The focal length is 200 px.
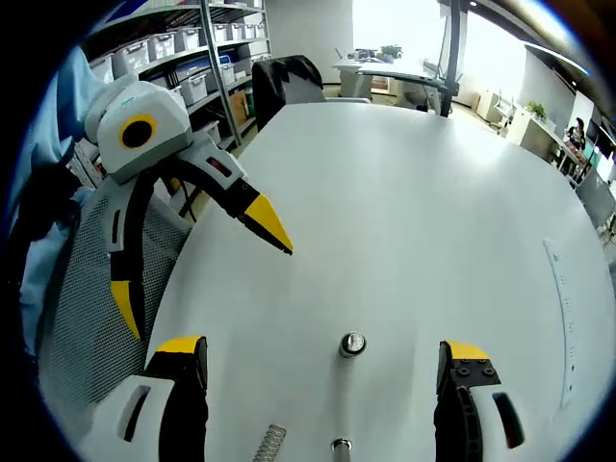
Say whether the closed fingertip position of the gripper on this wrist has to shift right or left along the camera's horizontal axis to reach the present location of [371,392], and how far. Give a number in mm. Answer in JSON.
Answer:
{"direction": "right", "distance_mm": 41}

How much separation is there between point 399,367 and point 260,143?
0.42 metres

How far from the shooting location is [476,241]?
20.3 centimetres

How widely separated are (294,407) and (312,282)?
0.392 ft

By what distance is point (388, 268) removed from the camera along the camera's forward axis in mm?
197

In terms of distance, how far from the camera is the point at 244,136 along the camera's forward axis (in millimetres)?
1993

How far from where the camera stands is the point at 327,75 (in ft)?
9.97

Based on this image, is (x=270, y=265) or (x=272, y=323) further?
(x=270, y=265)

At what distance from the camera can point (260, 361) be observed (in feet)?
0.51

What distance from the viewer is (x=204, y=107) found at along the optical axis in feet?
4.84

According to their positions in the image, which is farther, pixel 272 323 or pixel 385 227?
pixel 385 227

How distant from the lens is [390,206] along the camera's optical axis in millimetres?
242

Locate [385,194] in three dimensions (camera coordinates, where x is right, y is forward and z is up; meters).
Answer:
(0.090, 0.255, 0.068)

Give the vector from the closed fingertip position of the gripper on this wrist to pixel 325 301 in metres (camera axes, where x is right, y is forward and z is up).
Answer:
(0.004, 0.059, 0.011)

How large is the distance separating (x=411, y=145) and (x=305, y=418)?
435 mm

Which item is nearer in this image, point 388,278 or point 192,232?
point 388,278

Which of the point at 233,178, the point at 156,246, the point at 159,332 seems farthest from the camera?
the point at 156,246

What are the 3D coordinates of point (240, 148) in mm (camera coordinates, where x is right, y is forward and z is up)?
(-788, 1823, 1004)

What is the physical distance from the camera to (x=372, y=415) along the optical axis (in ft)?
0.40

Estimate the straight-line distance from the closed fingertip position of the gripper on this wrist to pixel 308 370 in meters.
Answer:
0.05

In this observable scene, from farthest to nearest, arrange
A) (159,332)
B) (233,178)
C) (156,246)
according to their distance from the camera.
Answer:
(156,246), (159,332), (233,178)

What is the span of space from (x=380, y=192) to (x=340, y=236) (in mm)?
91

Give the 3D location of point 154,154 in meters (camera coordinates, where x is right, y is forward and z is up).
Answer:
(-0.124, 0.107, 0.070)

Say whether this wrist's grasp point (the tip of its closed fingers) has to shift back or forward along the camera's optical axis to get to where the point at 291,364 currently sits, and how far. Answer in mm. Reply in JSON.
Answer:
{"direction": "forward", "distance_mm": 29}

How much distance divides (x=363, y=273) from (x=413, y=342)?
83mm

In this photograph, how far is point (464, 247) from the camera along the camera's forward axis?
0.20m

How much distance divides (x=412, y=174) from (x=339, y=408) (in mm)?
312
